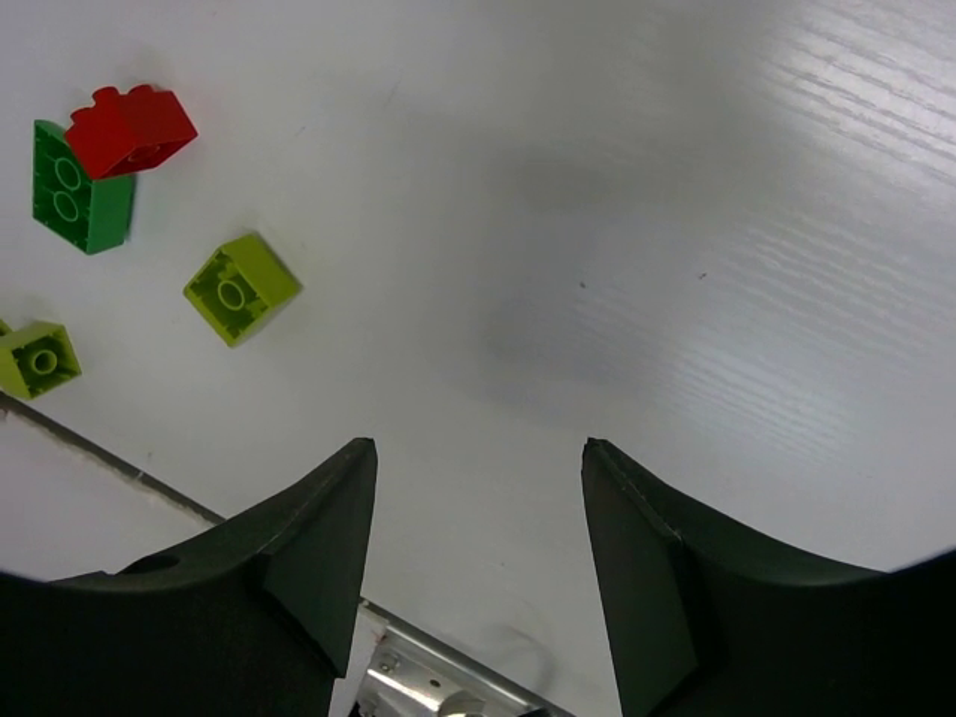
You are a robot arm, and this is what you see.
How far should the end effector advance along its axis to be level with the stepped red brick, in cm? -> ~12.4 centimetres.
Camera view: the stepped red brick left or right of the gripper? -> Left.
